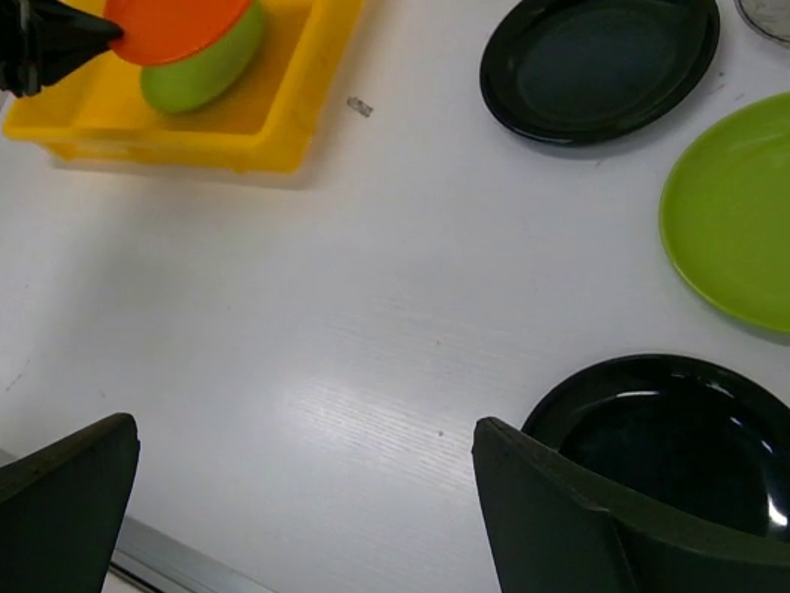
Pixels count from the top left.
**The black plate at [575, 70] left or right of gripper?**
Right.

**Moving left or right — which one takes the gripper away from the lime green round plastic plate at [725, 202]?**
Left.

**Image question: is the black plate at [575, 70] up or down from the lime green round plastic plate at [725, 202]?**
Up.

